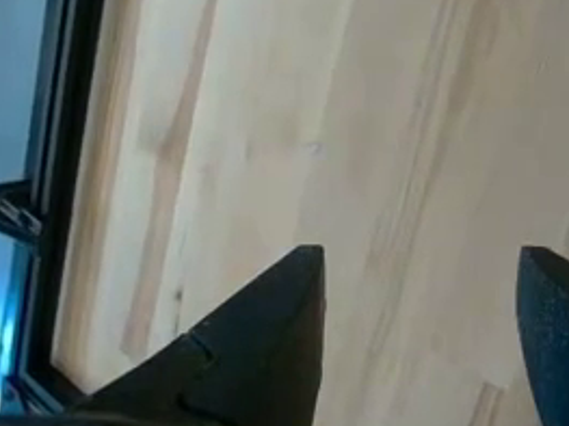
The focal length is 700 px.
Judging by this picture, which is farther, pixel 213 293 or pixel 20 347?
pixel 20 347

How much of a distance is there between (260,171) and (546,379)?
0.303 meters

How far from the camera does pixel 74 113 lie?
1.572 feet

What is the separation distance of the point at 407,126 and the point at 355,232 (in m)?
0.062

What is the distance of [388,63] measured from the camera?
32.5cm

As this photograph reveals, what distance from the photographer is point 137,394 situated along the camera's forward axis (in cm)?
6.6

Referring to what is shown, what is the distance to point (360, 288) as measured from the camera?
356 mm

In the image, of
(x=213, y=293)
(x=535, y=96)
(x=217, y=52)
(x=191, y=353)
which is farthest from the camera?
(x=213, y=293)

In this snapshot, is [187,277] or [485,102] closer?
[485,102]

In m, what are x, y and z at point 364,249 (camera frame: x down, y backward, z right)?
(0.018, -0.350, 0.041)

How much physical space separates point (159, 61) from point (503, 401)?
27.2 centimetres

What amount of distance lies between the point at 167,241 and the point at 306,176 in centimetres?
12.0

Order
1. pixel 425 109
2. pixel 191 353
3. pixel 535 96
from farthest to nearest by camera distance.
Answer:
pixel 425 109, pixel 535 96, pixel 191 353

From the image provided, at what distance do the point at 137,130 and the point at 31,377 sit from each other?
0.213m

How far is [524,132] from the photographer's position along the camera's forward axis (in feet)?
0.942

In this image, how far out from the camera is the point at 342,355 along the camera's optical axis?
37.0 centimetres

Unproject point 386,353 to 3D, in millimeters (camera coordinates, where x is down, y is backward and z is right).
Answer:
(70, -352, 52)

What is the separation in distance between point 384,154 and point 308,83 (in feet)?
0.188

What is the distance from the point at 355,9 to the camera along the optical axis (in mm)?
332

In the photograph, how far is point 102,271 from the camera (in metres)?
0.493

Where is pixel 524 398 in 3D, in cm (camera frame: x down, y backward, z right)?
(8.2, -30.6, 10.7)

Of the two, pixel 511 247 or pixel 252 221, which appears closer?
pixel 511 247

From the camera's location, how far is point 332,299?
14.52 inches
